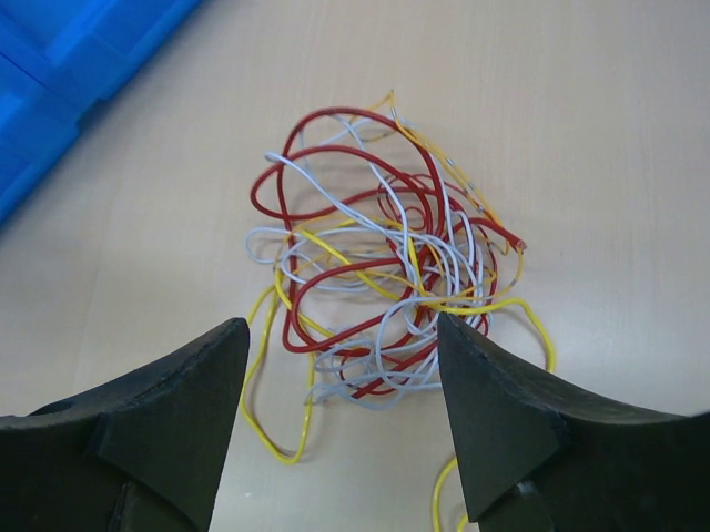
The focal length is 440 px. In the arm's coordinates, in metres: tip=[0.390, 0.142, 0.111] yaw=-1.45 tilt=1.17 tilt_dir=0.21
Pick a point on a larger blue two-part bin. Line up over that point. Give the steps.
Larger blue two-part bin: pixel (70, 52)
Spot straight below the gripper: (370, 344)
Offset right in the picture ≈ -0.162 m
Offset up in the picture ≈ 0.164 m
Picture right, in the arm's axes = (cos(yaw), sin(yaw)) = (cos(-1.45), sin(-1.45)) = (0.121, -0.993)
Picture up, in the arm's axes = (-sin(yaw), cos(yaw)) = (0.993, 0.121)
Move = offset right × picture right + offset up × picture up = -0.162 × (0.121, -0.993) + 0.164 × (0.993, 0.121) = (0.143, 0.181) m
New position = tip + move = (0.390, 0.142) + (0.143, 0.181) = (0.533, 0.323) m
Distance to move = √(0.143² + 0.181²) = 0.231 m
Lined up before moving (within 0.02 m)? 0.231 ≥ 0.02, so no
